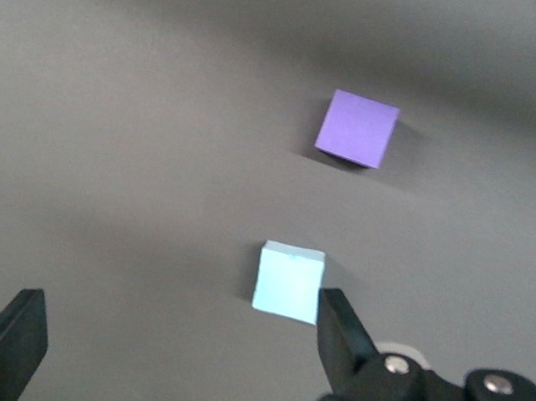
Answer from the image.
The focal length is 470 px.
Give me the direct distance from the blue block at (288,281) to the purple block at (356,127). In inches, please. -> Just about 6.5 inches.
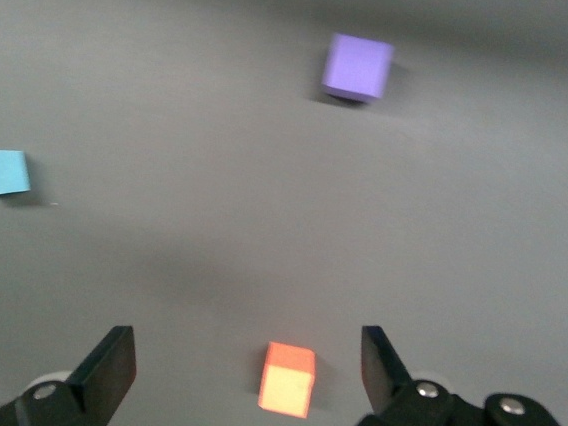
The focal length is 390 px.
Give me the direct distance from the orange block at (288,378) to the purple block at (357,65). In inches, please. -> Just about 15.6 inches.
